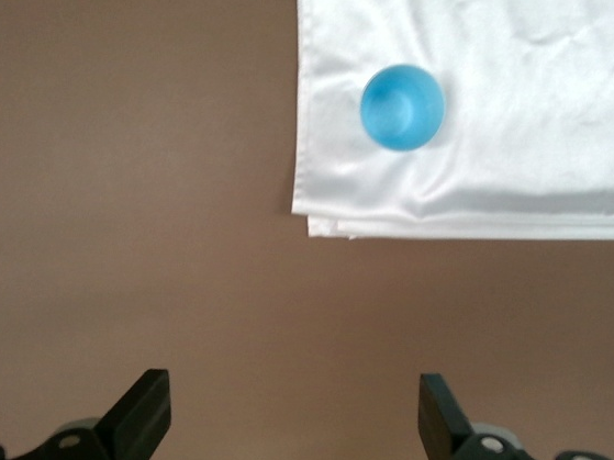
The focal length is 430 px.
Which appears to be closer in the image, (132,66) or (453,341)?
(132,66)

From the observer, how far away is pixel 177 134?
46.8cm

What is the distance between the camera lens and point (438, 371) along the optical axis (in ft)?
1.68

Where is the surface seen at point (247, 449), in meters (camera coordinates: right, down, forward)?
(-0.075, 0.280, 0.542)

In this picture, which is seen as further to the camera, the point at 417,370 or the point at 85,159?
the point at 417,370

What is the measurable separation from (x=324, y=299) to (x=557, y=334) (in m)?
0.28

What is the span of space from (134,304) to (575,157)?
527mm

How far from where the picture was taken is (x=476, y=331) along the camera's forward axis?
49.8 cm

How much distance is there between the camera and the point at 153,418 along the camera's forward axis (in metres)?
0.14

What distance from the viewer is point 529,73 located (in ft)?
1.44

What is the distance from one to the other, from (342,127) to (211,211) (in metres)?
0.17

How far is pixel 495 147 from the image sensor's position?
454 mm

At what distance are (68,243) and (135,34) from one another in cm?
24.4

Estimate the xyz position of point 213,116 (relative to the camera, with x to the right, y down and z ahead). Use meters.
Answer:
(-0.100, -0.122, 0.463)

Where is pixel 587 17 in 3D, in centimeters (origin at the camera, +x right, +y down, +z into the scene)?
(29.0, -22.1, 42.7)

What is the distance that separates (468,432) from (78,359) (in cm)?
53.3

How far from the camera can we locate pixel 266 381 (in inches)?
20.53

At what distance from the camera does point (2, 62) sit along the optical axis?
459 millimetres

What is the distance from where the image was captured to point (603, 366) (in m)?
0.50

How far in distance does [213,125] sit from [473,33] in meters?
0.29
